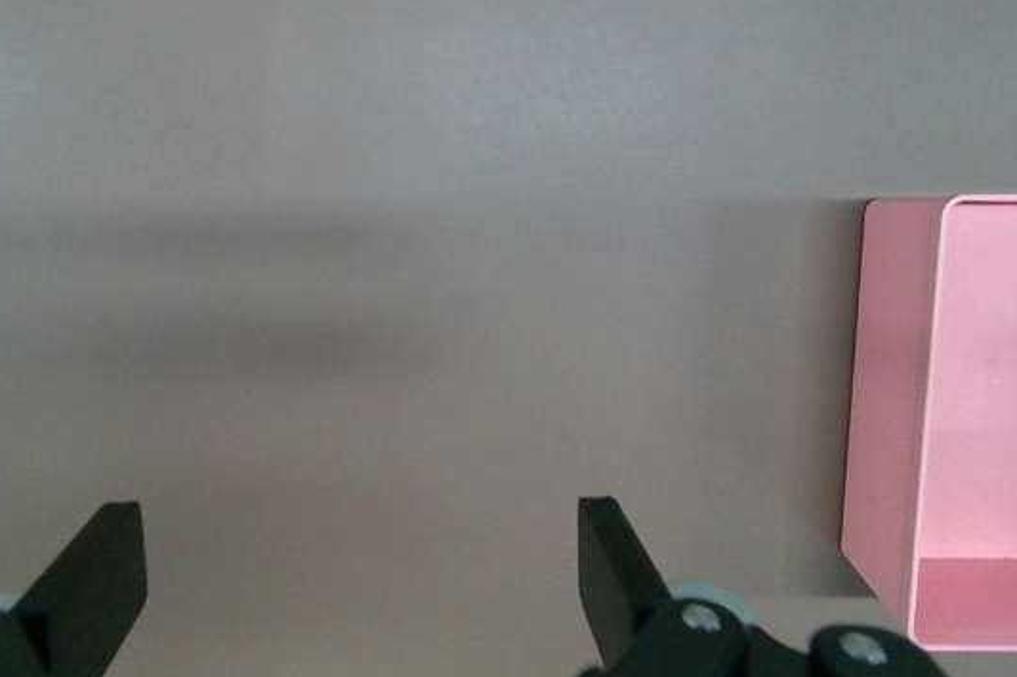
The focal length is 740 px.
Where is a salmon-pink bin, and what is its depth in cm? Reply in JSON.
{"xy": [956, 533], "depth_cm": 60.2}
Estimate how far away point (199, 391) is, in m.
0.60
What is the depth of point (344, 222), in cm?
58.6
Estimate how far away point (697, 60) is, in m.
0.56
